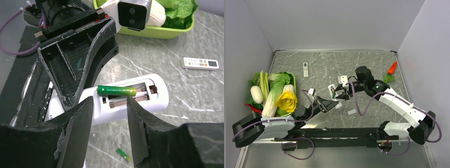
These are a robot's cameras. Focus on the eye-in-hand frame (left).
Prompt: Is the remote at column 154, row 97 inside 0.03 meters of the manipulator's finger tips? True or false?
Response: false

